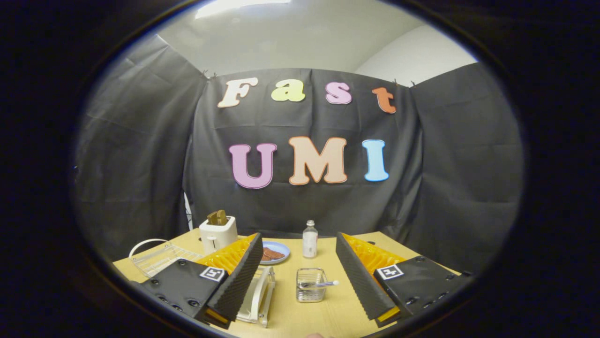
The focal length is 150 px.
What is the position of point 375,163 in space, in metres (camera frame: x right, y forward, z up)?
(0.467, 0.911, 0.089)

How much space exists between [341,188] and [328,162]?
7.58 inches

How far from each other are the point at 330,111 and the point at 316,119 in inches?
4.89

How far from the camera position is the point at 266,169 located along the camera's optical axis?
89.9cm

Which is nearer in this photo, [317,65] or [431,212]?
[431,212]

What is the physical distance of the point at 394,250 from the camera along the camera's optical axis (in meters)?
0.520

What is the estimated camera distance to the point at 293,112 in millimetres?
930

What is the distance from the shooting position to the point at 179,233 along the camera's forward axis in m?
0.742

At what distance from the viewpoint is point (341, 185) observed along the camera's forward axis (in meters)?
0.899

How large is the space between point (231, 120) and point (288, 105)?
411 millimetres

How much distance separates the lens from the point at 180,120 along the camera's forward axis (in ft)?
2.559

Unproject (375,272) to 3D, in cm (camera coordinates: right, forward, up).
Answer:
(4.1, 6.2, -6.3)

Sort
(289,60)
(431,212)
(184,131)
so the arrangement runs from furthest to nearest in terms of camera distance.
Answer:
(289,60) → (184,131) → (431,212)

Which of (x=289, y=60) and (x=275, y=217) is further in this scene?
(x=289, y=60)

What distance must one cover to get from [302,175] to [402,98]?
1164 mm

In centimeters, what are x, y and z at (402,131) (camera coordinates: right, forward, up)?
(74.8, 92.7, 37.2)

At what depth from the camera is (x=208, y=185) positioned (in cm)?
88.1

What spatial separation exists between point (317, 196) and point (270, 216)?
312 millimetres

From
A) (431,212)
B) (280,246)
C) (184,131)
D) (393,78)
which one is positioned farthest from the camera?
(393,78)

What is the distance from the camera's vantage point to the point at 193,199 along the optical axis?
2.873ft

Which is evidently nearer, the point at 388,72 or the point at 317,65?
the point at 388,72

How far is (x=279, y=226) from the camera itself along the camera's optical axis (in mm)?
879

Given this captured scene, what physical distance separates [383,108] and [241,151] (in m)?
1.089
